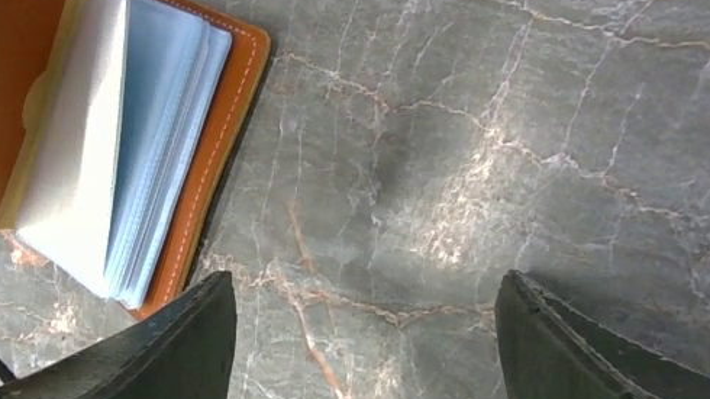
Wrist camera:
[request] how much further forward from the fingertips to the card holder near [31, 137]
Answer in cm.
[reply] Looks like 6.2 centimeters.
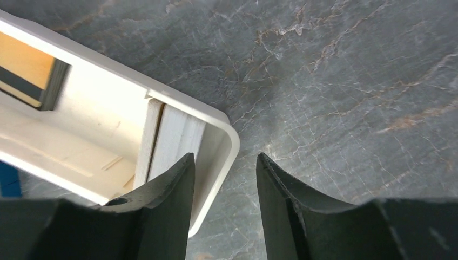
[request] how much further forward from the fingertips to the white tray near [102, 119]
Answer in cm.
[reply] Looks like 6.7 centimeters.
